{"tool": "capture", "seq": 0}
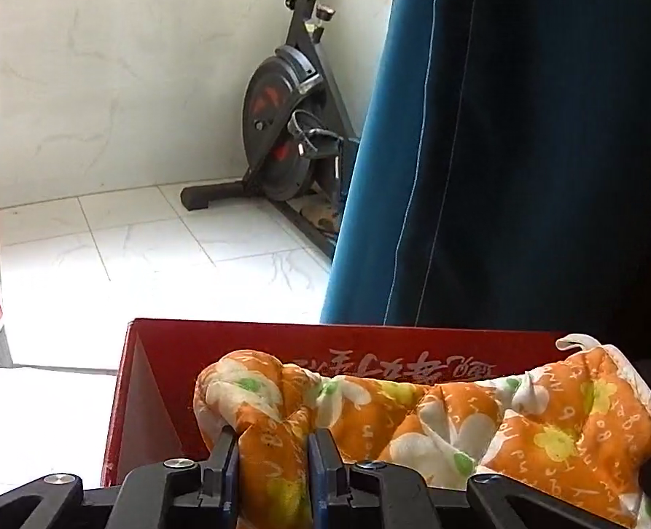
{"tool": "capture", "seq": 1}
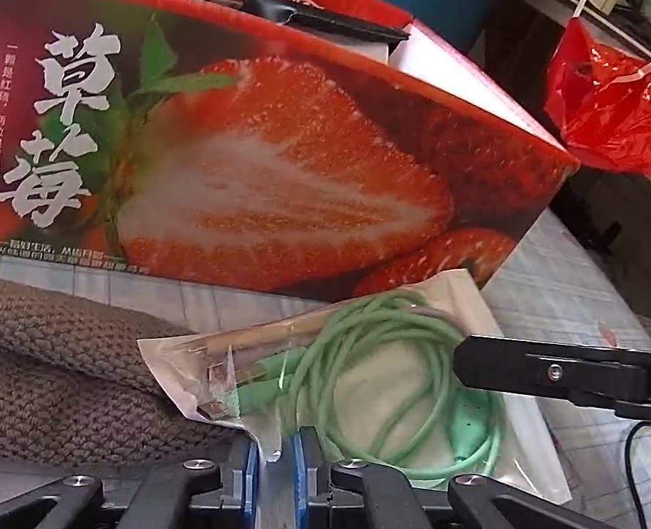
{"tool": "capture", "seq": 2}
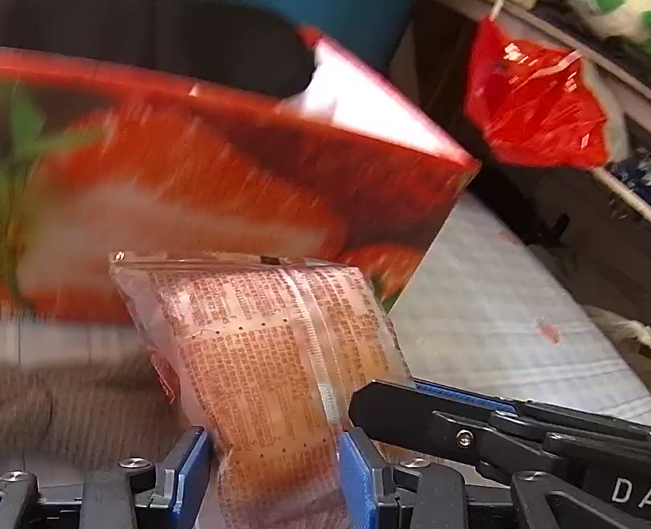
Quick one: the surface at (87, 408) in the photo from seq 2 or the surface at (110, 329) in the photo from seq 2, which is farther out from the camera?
the surface at (110, 329) in the photo from seq 2
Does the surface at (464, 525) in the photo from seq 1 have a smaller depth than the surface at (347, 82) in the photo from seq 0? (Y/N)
Y
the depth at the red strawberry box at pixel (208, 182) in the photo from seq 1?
21.7 cm
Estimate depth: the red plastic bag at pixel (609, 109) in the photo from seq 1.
45.5 cm
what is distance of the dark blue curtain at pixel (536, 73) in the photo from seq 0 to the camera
37.4 cm
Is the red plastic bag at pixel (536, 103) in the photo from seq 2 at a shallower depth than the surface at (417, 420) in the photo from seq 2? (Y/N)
N
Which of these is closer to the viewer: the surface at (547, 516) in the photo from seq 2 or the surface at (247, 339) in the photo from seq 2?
the surface at (547, 516) in the photo from seq 2
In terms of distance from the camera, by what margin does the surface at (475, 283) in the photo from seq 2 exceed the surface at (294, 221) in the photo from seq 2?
20.0 cm
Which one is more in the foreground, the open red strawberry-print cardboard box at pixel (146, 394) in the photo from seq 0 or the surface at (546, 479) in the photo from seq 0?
the surface at (546, 479) in the photo from seq 0
